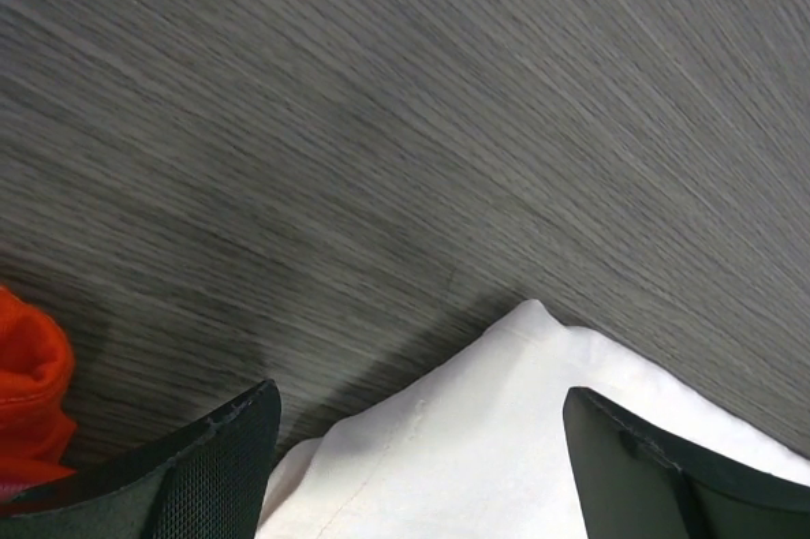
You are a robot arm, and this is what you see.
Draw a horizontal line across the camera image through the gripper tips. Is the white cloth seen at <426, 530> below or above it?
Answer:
below
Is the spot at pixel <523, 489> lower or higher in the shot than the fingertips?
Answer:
lower
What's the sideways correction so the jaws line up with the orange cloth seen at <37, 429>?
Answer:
left 0.090 m
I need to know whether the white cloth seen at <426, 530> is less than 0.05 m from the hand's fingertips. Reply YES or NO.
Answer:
NO
